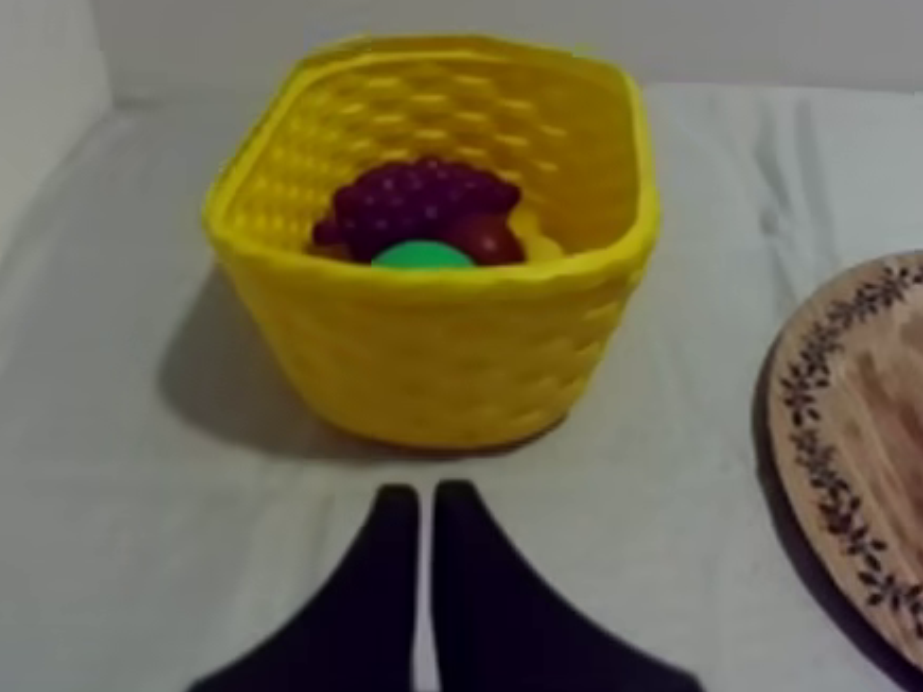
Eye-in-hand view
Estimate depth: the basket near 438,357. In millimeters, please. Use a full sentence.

In camera coordinates, the basket near 438,357 has a depth of 319 millimeters.

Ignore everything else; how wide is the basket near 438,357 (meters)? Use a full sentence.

In reality, the basket near 438,357 is 0.172 meters wide.

